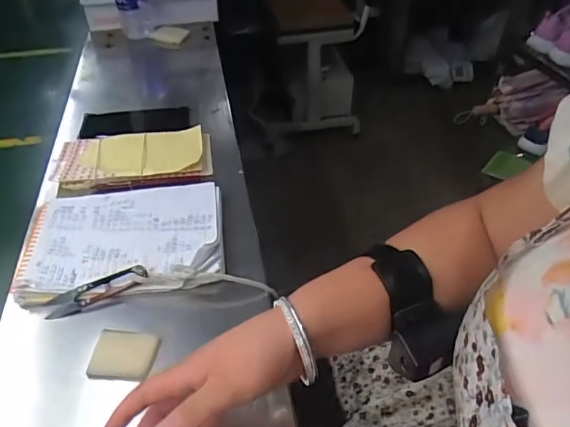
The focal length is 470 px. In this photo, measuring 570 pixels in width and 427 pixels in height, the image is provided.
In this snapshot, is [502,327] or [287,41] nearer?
[502,327]

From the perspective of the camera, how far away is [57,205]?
0.569 meters

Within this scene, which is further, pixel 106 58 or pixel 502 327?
pixel 106 58

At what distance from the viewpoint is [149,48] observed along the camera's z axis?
95.4 centimetres

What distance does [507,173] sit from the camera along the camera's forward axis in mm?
1515

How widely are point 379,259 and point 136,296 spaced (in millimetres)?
257

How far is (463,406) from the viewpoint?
8.49 inches

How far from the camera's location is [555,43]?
112.4 centimetres

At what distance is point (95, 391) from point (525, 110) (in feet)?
4.199

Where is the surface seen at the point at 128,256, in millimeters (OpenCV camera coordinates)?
(-170, 46, 509)

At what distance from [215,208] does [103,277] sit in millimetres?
144

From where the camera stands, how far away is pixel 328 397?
547 mm

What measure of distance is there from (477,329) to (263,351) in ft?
0.476

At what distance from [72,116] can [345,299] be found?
0.729 metres

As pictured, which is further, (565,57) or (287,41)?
(287,41)

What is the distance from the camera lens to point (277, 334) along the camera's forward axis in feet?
1.025

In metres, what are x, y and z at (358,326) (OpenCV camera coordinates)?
(0.053, 0.081, 0.337)

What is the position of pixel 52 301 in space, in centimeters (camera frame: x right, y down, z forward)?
(-23.3, 8.8, 46.8)

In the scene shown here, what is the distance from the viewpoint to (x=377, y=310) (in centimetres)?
34.0

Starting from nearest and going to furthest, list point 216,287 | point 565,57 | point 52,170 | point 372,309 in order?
point 372,309 → point 216,287 → point 52,170 → point 565,57

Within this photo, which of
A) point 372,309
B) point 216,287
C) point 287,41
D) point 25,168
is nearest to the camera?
point 372,309

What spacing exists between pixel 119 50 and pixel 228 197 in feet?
1.739

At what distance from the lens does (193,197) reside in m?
0.565
